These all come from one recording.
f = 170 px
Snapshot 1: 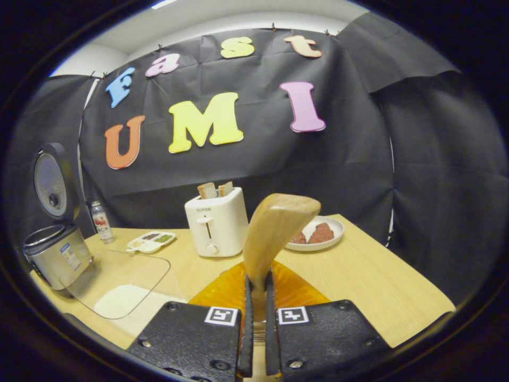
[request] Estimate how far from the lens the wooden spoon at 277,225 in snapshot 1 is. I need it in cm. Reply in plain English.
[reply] About 8.4 cm.
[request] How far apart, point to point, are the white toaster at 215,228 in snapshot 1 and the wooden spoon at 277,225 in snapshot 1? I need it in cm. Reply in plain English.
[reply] Somewhere around 29.9 cm.
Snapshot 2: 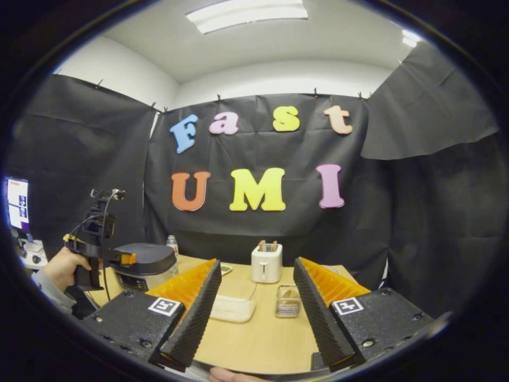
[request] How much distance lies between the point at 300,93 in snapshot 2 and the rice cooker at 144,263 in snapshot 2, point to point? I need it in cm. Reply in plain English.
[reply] It's about 147.2 cm.
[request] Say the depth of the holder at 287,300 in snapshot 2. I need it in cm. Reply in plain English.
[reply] Roughly 35.9 cm from the viewpoint.
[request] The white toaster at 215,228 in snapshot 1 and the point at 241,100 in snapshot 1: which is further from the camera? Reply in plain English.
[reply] The more distant is the point at 241,100 in snapshot 1.
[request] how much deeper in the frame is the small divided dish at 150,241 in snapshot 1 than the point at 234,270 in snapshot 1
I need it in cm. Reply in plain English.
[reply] I'd say 35.8 cm.
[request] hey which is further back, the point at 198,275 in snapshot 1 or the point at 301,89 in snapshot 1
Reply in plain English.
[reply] I think the point at 301,89 in snapshot 1.
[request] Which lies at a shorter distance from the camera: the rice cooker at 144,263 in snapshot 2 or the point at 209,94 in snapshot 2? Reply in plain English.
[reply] That's the rice cooker at 144,263 in snapshot 2.
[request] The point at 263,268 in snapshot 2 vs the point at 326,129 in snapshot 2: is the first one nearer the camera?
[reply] yes
